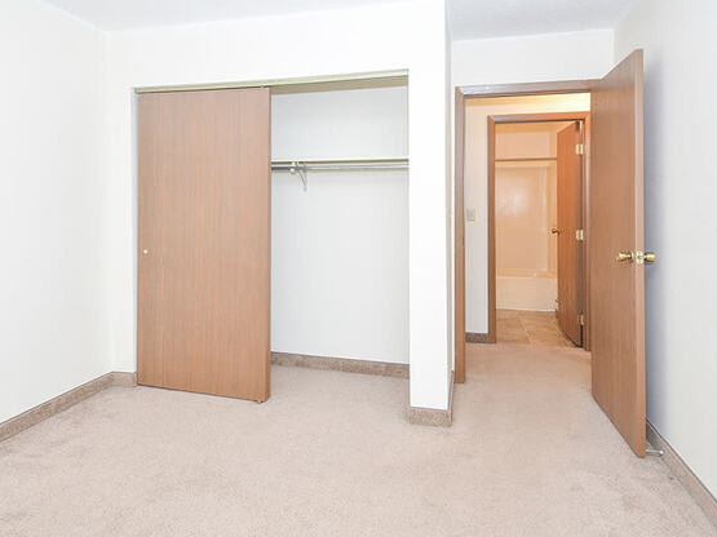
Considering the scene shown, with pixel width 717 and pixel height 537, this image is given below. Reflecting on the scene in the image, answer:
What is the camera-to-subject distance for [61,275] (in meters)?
2.76

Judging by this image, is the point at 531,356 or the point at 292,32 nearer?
the point at 292,32

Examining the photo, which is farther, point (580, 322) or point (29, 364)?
point (580, 322)

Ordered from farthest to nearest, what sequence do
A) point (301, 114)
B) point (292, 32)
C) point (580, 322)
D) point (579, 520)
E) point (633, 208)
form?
1. point (580, 322)
2. point (301, 114)
3. point (292, 32)
4. point (633, 208)
5. point (579, 520)

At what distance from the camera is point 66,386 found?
2.81 m

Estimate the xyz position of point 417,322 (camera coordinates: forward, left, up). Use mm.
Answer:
(2687, -322, -293)

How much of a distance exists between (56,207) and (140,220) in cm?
50

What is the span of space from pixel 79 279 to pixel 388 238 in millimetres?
2016

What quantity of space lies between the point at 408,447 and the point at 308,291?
5.20 feet

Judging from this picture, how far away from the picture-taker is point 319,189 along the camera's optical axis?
11.8 feet

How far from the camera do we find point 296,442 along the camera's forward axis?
95.7 inches

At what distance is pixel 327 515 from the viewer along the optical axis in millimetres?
1824

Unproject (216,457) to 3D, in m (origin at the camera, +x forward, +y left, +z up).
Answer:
(2.24, 0.66, -0.88)

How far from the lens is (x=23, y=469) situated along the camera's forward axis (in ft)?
6.88

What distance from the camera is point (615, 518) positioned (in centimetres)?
185

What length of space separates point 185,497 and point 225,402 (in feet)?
3.40

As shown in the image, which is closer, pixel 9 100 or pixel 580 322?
pixel 9 100

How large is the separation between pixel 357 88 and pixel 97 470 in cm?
278

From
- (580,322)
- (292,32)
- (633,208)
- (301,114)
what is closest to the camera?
(633,208)

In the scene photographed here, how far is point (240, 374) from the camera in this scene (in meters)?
2.98

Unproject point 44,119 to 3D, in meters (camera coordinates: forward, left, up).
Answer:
(2.60, 1.72, 0.82)

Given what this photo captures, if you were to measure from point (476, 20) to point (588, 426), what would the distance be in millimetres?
2415

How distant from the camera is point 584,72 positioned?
3230mm
